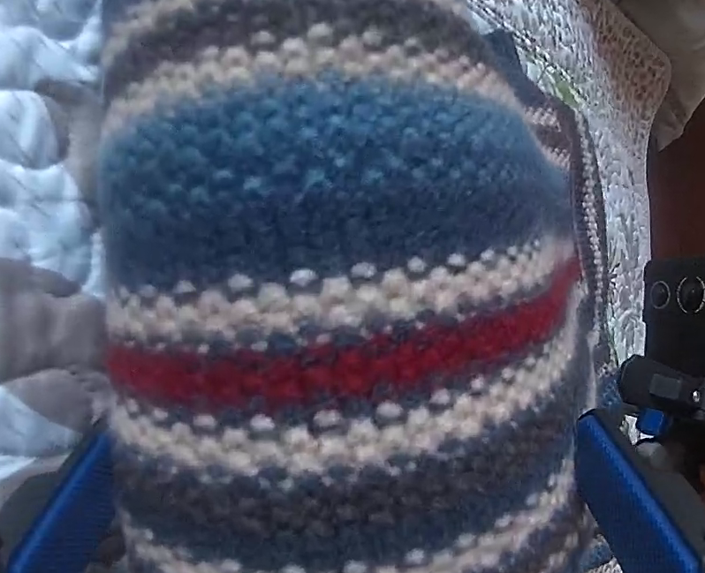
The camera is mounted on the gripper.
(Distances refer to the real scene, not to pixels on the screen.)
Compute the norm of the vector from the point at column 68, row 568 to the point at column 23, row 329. 5.1 centimeters
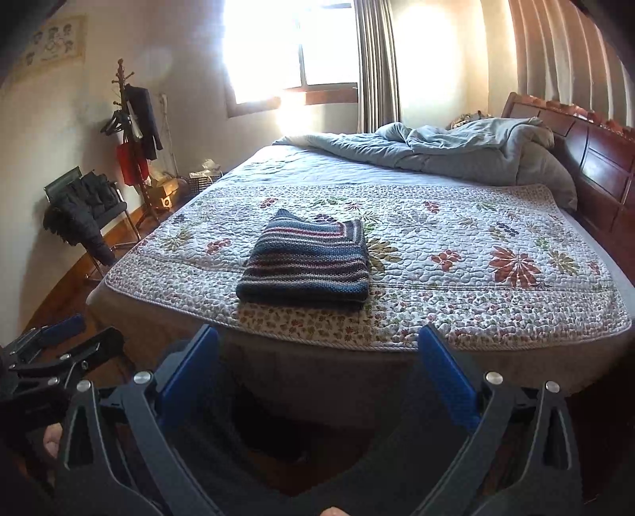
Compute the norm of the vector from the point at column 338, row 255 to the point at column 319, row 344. 16.8 centimeters
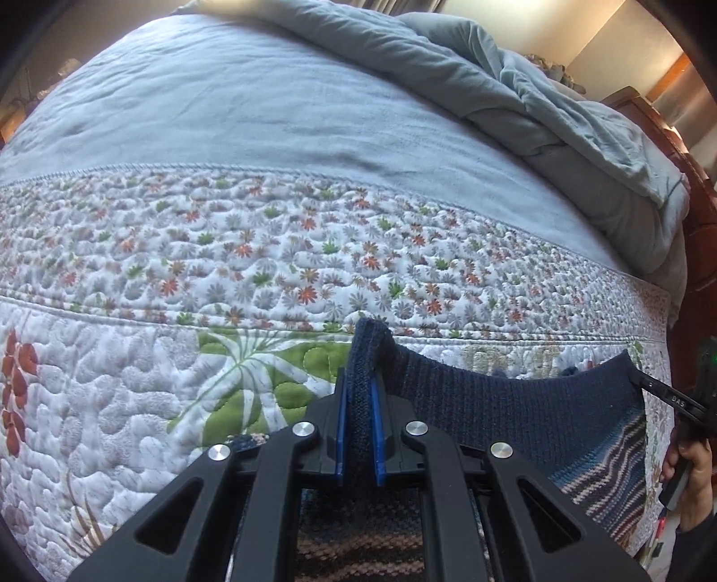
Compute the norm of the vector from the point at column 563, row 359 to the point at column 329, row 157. 34.4 centimeters
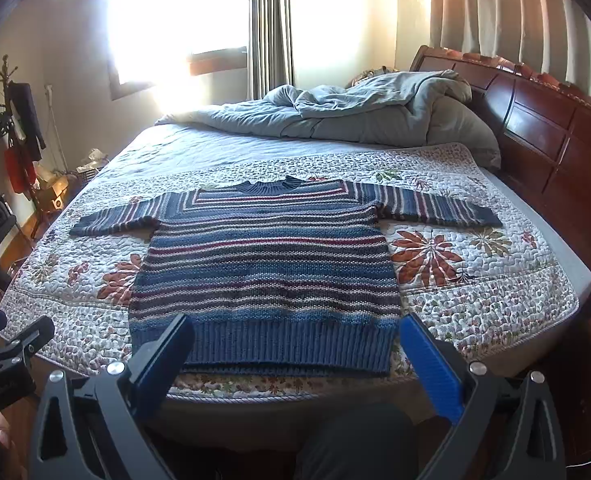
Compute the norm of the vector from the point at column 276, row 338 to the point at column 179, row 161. 96.2 centimeters
